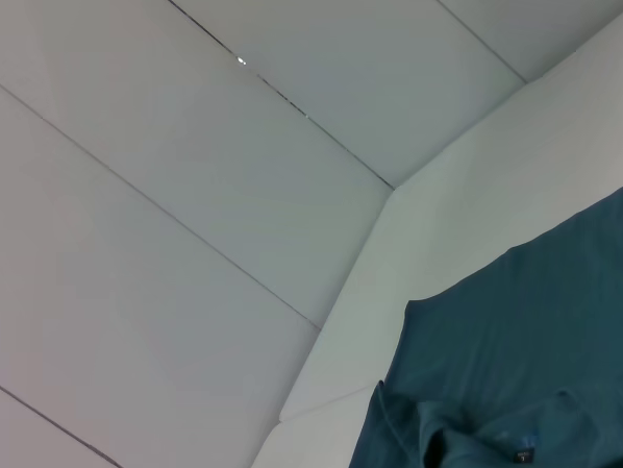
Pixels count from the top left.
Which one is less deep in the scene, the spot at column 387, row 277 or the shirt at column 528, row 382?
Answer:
The shirt at column 528, row 382 sits closer.
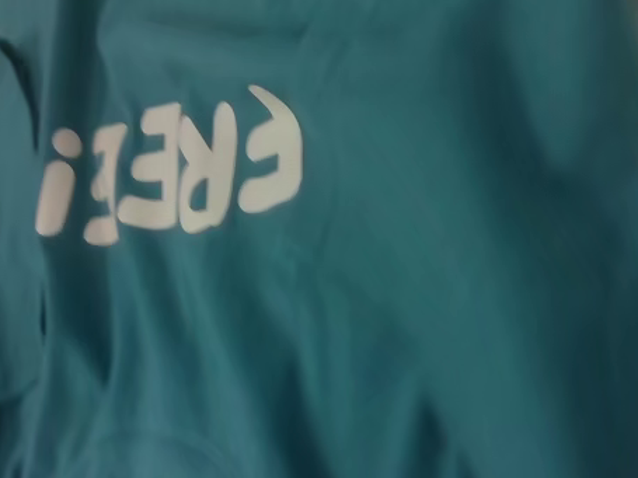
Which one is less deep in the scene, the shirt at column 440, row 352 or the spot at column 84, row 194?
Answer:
The shirt at column 440, row 352 sits closer.
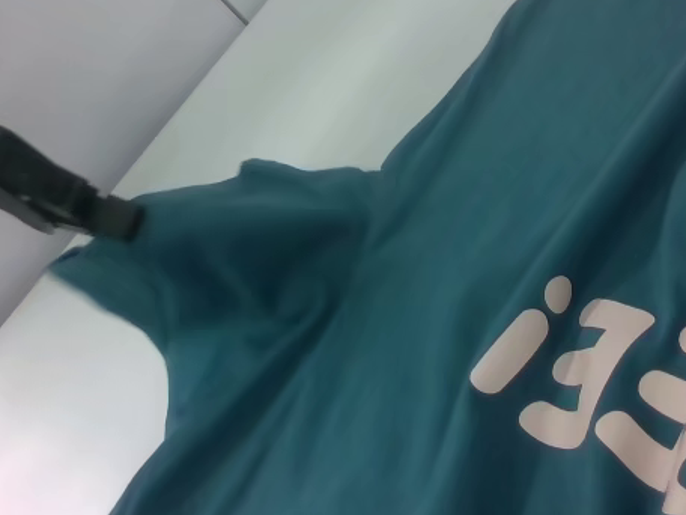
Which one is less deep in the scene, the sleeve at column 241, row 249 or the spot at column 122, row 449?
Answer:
The sleeve at column 241, row 249 sits closer.
